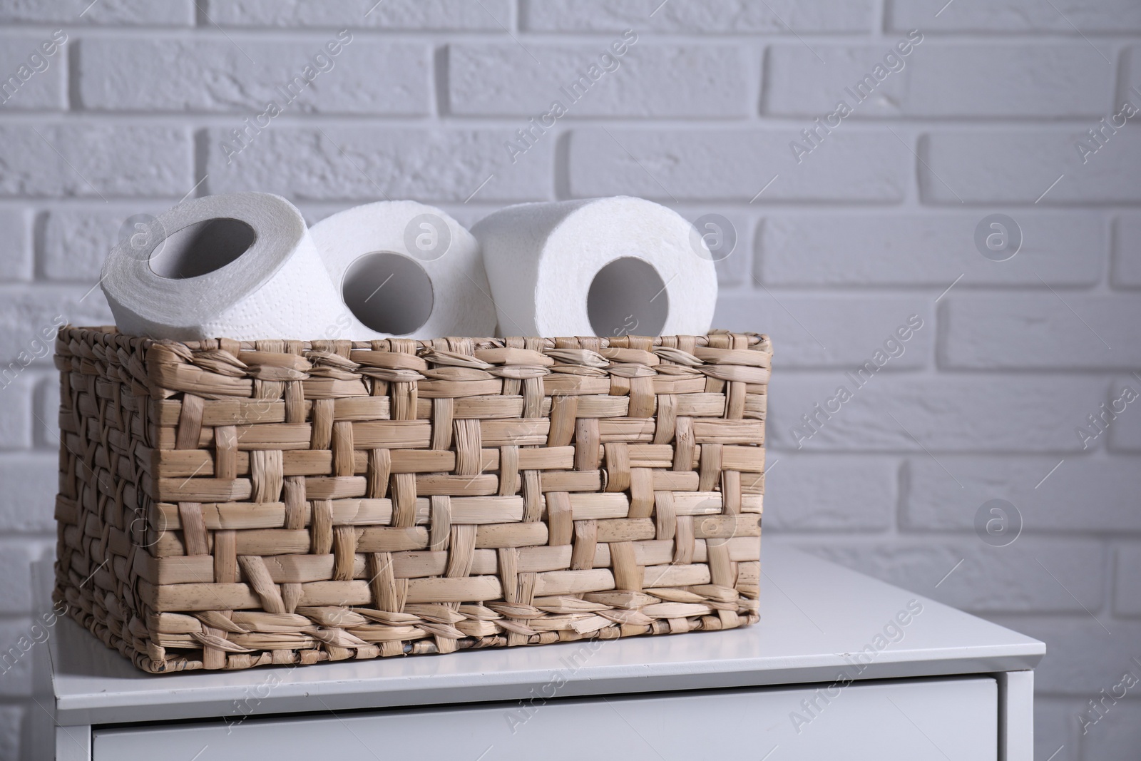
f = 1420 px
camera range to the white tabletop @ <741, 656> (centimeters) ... 67
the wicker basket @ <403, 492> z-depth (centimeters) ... 65
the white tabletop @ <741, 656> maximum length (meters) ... 0.46
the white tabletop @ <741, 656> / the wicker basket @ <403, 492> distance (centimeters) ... 18
